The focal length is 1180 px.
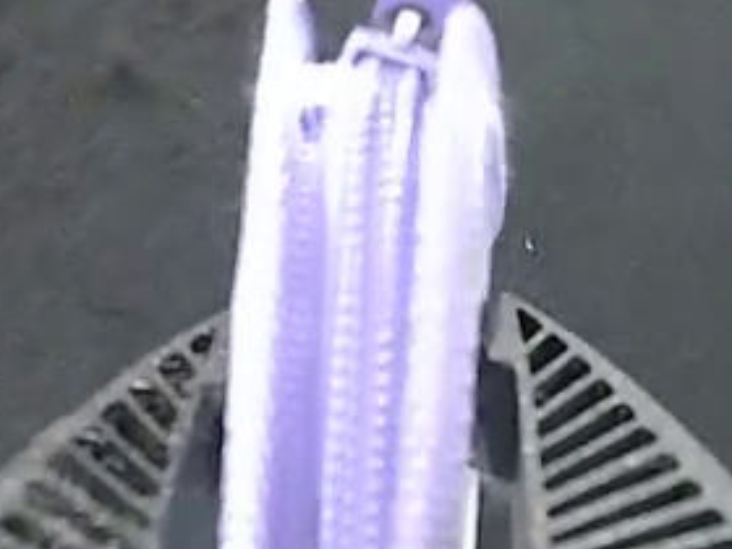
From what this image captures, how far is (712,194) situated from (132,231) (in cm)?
16.1

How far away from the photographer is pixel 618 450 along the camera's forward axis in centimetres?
11.3

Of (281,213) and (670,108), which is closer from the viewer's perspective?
(281,213)

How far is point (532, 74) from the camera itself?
1.122 feet

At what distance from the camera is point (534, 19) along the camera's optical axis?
0.353 metres

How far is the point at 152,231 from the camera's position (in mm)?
291

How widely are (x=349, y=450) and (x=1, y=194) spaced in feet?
0.622

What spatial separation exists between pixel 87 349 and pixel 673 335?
0.147 m

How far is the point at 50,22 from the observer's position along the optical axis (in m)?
0.317

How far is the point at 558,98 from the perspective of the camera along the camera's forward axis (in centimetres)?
33.9

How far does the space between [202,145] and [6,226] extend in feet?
0.177

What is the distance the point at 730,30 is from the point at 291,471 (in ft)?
0.951

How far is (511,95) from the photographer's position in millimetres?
336

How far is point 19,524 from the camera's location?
0.105 metres

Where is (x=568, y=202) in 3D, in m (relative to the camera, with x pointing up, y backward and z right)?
(0.020, -0.321, 0.055)

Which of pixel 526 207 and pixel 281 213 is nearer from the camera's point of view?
pixel 281 213

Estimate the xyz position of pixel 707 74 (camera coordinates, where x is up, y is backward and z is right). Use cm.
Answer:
(6.1, -35.6, 10.4)

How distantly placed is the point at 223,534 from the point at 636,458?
42 millimetres

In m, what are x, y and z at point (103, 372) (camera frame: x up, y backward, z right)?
(-0.022, -0.270, -0.060)

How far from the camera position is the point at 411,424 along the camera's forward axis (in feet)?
0.410
